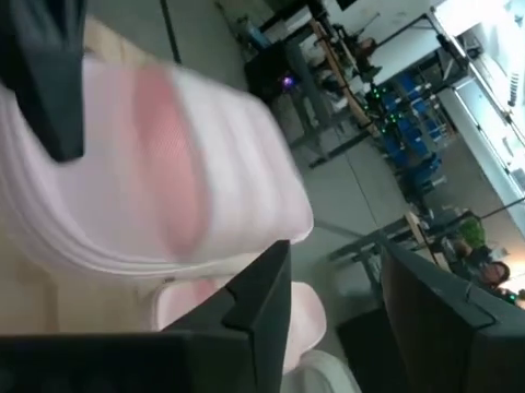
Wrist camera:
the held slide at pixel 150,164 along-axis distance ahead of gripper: 3 centimeters
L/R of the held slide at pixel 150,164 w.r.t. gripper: left
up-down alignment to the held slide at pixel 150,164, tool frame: 2 centimeters up
